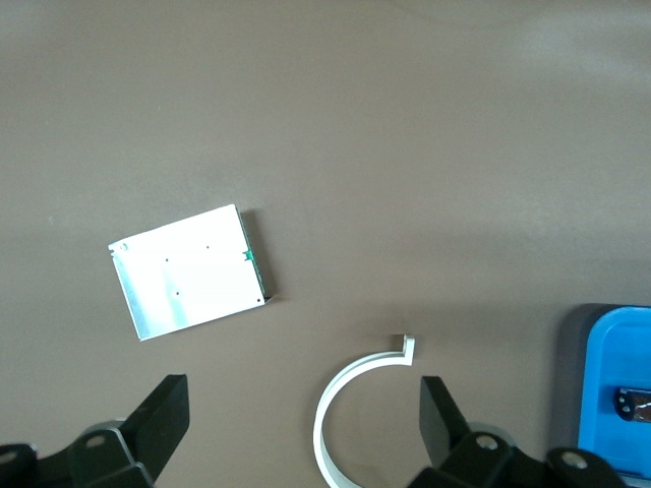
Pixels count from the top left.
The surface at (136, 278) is 3.8 cm above the table.
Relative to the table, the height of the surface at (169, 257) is 3.8 cm.
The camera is 40.1 cm above the table.
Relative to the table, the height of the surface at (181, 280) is 3.7 cm.
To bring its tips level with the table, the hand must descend 24.0 cm.
